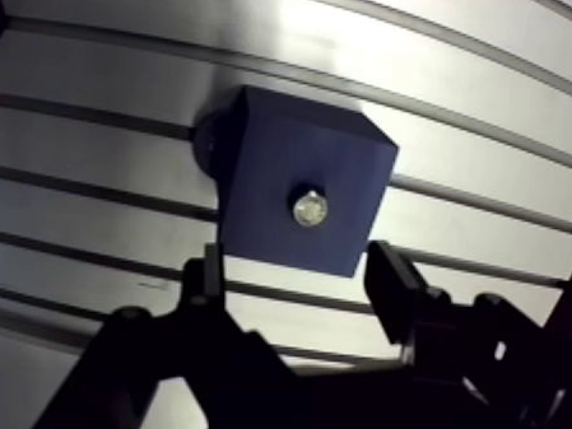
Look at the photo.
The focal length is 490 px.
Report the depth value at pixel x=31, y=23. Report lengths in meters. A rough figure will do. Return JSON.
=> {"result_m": 0.25}
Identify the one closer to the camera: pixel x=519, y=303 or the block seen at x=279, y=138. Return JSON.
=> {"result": "block seen at x=279, y=138"}
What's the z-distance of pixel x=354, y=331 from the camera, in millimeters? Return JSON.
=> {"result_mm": 365}
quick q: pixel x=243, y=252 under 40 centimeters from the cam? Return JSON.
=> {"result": true}
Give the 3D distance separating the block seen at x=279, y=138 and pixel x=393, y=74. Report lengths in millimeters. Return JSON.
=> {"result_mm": 105}
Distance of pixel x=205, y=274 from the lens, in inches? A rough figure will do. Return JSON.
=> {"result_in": 6}
